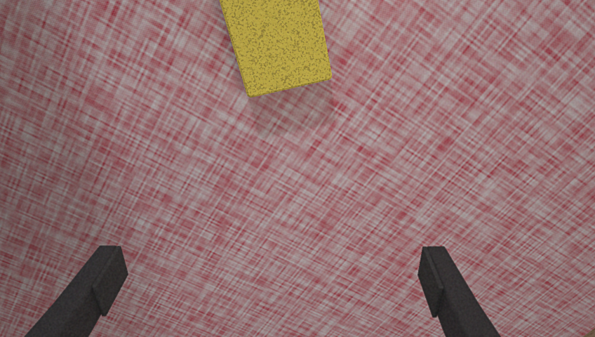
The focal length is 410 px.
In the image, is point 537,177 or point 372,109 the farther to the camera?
point 537,177

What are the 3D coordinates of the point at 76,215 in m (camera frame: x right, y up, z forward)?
(-0.222, -0.047, 0.409)

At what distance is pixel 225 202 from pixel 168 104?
0.111 meters

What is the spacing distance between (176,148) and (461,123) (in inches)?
10.36

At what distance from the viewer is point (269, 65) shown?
1.048 ft

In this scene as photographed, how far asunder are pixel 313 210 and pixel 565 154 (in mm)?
249

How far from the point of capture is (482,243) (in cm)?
44.1

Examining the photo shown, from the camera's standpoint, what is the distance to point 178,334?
49.3 centimetres

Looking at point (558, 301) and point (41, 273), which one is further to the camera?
point (558, 301)

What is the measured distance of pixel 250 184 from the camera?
0.399 metres

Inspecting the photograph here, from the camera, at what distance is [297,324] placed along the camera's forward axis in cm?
49.0

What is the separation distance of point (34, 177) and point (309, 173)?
262 mm

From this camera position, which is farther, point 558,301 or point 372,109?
point 558,301

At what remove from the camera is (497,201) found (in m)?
0.416

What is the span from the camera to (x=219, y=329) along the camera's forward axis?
491 mm

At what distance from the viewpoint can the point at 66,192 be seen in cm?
39.7

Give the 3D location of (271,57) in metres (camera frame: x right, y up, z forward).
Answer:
(-0.020, 0.086, 0.316)

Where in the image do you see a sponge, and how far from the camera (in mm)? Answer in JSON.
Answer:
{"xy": [277, 43], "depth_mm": 312}
